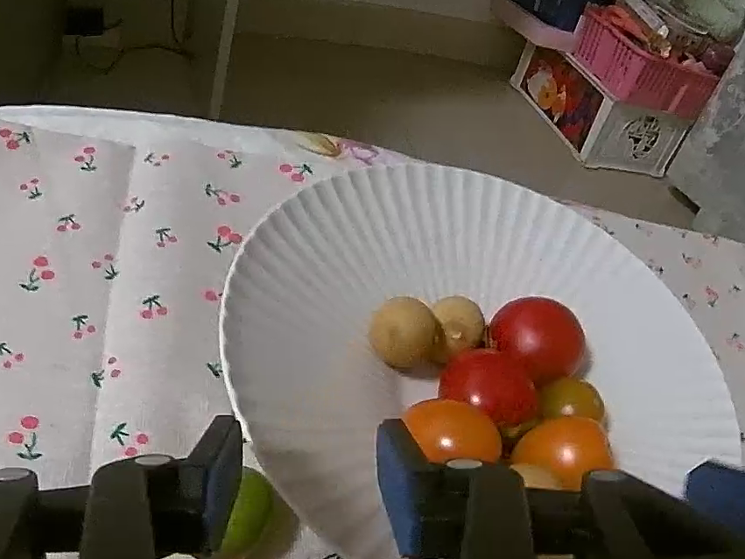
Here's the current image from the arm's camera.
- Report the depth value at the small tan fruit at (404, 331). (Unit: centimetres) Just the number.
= 23.7
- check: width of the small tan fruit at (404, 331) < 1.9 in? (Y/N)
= Y
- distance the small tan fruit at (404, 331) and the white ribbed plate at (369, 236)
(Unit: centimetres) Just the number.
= 5.3
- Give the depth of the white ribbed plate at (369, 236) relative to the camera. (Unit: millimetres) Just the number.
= 272
